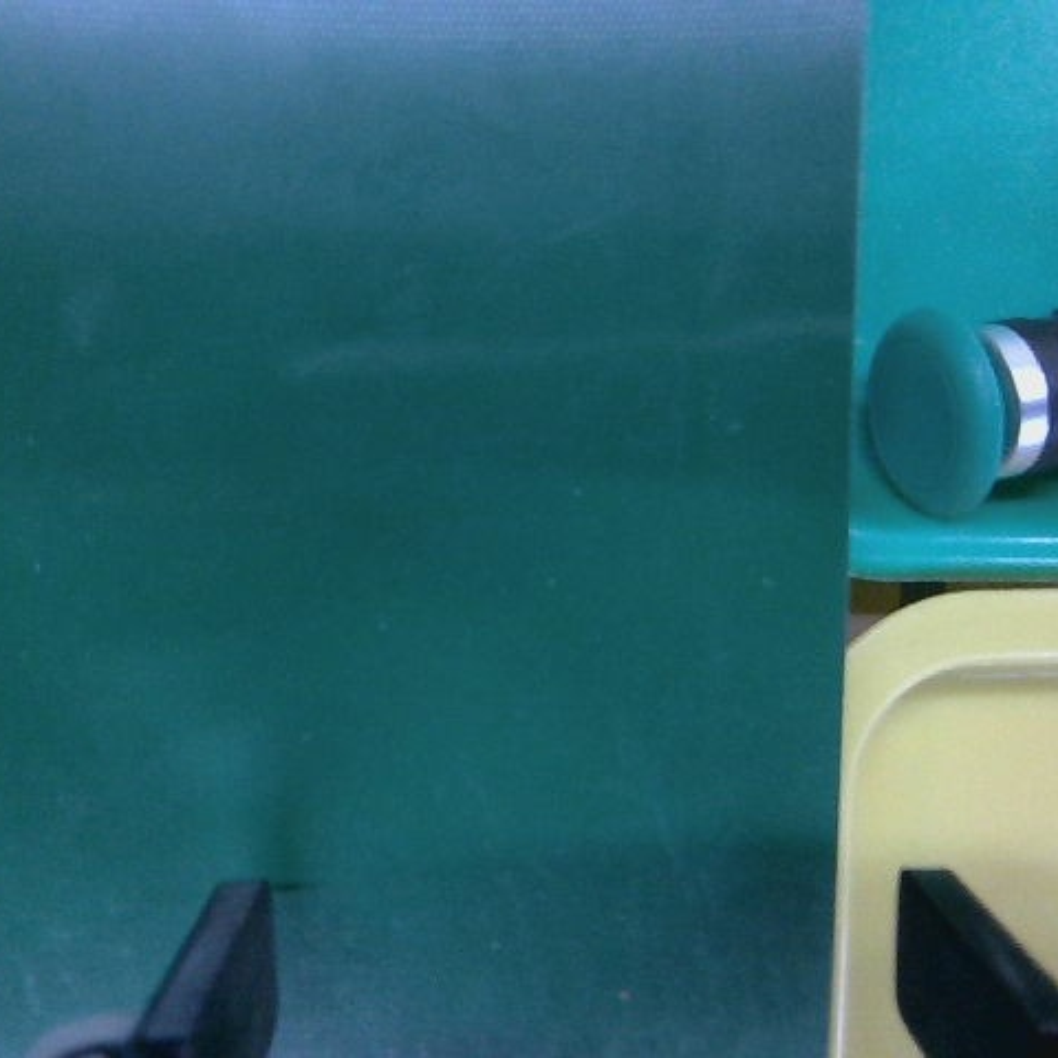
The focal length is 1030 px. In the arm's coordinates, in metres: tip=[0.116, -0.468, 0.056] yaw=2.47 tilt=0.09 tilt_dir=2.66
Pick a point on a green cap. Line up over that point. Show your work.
Green cap: at (935, 406)
Spot straight below the gripper: (577, 898)
Gap right in the image ≈ 0.071 m
Gap up in the image ≈ 0.075 m
Image right, in the arm's axes = (cos(yaw), sin(yaw)) = (cos(2.47), sin(2.47)) = (-0.783, 0.622)
Image up, in the arm's axes = (-sin(yaw), cos(yaw)) = (-0.622, -0.783)
Move = gap right × image right + gap up × image up = 0.071 × (-0.783, 0.622) + 0.075 × (-0.622, -0.783) = (-0.102, -0.015) m
Target = tip + move = (0.116, -0.468) + (-0.102, -0.015) = (0.014, -0.483) m
Distance to move = √((-0.102)² + (-0.015)²) = 0.103 m
Lined up before moving (within 0.02 m)? 0.103 ≥ 0.02, so no
